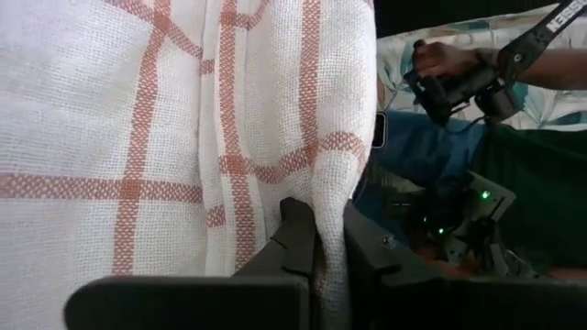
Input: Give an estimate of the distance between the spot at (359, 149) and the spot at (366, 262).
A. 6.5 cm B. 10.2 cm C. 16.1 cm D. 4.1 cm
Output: D
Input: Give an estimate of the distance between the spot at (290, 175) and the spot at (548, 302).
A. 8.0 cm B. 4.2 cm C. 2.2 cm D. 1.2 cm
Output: A
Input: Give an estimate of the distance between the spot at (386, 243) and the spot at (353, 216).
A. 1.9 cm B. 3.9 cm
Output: A
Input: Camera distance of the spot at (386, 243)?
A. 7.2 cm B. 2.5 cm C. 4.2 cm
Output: A
